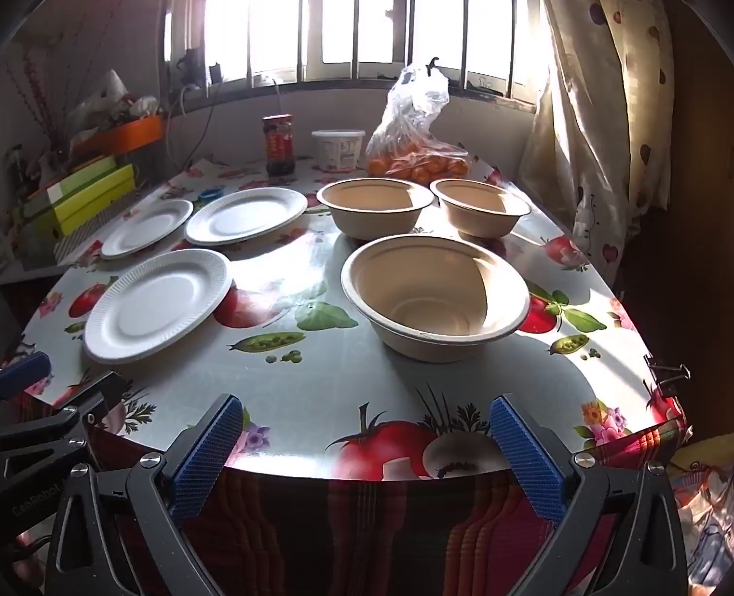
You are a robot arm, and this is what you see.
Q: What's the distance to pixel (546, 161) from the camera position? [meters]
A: ~0.631 meters
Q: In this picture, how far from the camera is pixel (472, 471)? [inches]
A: ~5.1 inches
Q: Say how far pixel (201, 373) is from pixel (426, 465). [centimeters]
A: ~16.1 centimeters
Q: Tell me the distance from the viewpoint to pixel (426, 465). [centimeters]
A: ~13.5 centimeters
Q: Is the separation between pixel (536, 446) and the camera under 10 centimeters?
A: yep
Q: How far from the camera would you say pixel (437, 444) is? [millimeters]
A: ~148 millimeters
